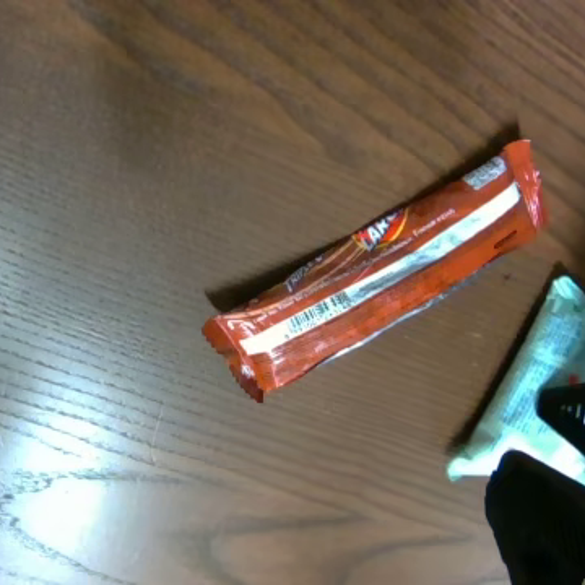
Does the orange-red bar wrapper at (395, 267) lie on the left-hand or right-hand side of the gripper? right
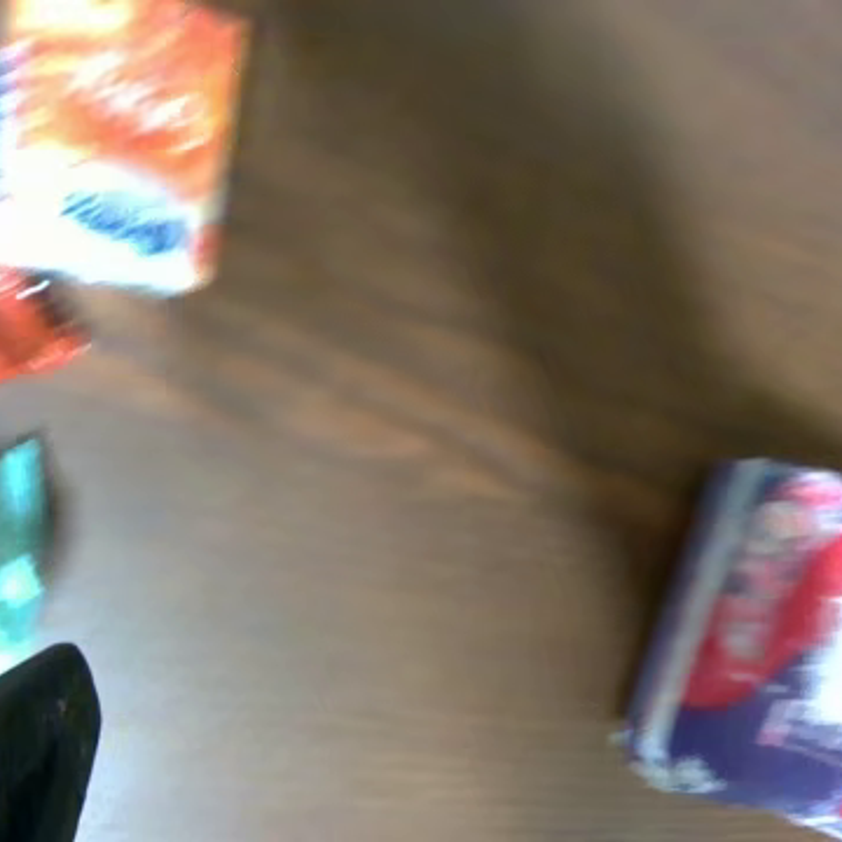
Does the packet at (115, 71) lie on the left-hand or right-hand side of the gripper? left
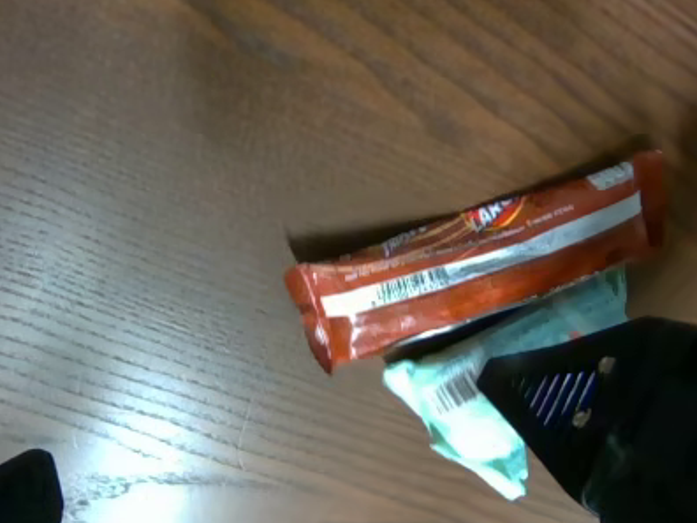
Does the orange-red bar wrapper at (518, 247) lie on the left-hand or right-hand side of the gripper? right
